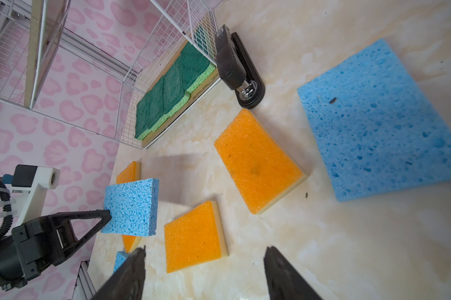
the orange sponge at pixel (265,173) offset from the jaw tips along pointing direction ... 106 mm.
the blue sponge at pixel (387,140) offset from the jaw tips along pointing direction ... 66 mm.
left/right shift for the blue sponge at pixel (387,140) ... Right: 146 mm.
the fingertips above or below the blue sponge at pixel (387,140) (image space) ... Below.
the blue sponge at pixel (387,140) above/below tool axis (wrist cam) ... Up: 37 mm.
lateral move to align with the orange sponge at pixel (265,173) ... Right: 71 mm.
